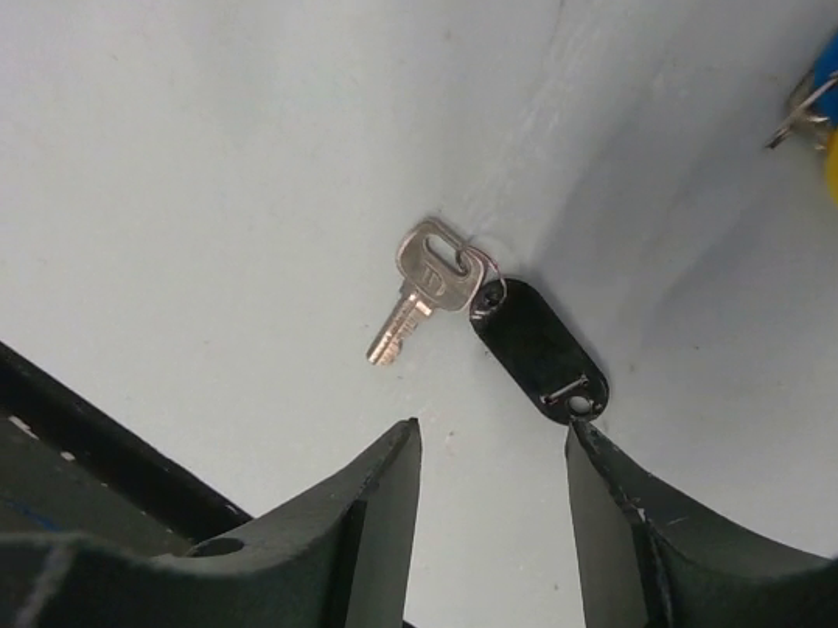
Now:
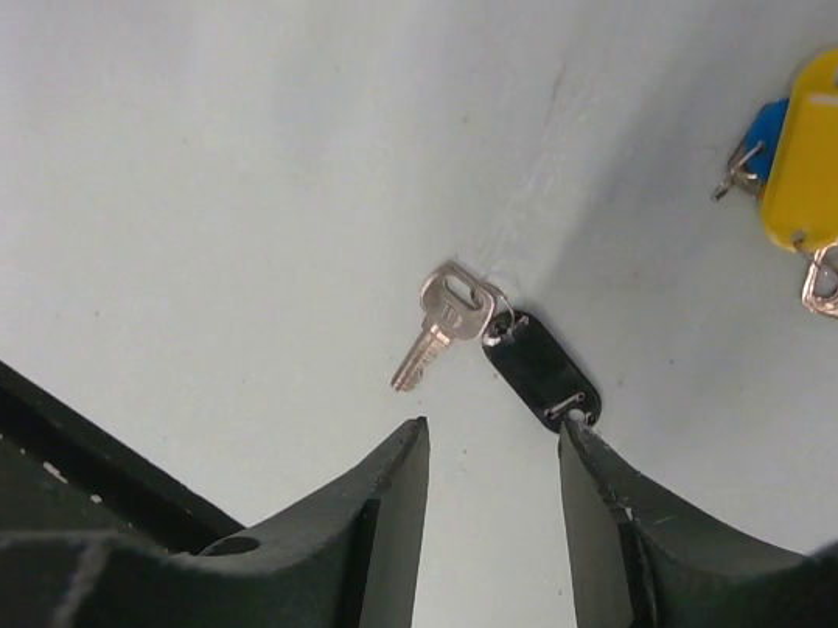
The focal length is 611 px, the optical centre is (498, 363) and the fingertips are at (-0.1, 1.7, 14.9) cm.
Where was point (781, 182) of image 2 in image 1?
out of view
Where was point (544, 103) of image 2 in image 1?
[549, 13]
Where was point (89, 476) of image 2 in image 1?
[59, 431]
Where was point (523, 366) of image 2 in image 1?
[517, 344]
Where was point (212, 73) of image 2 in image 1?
out of view
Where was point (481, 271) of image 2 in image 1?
[469, 230]
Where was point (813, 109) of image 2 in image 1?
out of view
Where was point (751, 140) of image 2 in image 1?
[824, 68]
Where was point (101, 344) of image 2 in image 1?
[53, 295]
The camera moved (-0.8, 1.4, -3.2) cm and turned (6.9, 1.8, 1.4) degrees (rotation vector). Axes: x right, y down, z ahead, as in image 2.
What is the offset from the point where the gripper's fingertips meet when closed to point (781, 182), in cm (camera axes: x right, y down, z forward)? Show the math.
Match in image 1: out of view, so can't triangulate
Depth by eye ≈ 15.3 cm
Right of the camera = (x − centre x) × depth ÷ focal length = (781 − 498) × 15.3 ÷ 611 = 7.1 cm
Down from the camera = (y − centre y) × depth ÷ focal length = (182 − 363) × 15.3 ÷ 611 = -4.5 cm
Offset = (right, down, depth) − fingertips = (7.1, -4.5, 15.3) − (-0.1, 1.7, 14.9) = (7.2, -6.2, 0.4) cm
Is that point where the fingertips would close? no
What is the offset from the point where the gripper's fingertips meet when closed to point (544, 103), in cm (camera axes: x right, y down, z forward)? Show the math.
Match in image 1: (549, 13)
Lens distortion: small
With the camera's turn undone = (549, 13) rotated by (-6.9, -1.8, -1.4) degrees = (520, 105)
Shift in x = 520 − 544 = -24 px
Pixels from centre = 520 − 498 = 22 px
Depth = (focal length × move right − pixels from centre × move ahead) ÷ shift = (611 × (-0.8) − 22 × (-3.2)) ÷ (-24) = (-488.8 − (-70.4)) ÷ (-24) = -418.4 ÷ (-24) = 17.4 cm
Right of the camera = (x − centre x) × depth ÷ focal length = (544 − 498) × 17.4 ÷ 611 = 1.3 cm
Down from the camera = (y − centre y) × depth ÷ focal length = (103 − 363) × 17.4 ÷ 611 = -7.4 cm
Offset = (right, down, depth) − fingertips = (1.3, -7.4, 17.4) − (-0.1, 1.7, 14.9) = (1.4, -9.1, 2.5) cm
Is that point where the fingertips would close? no
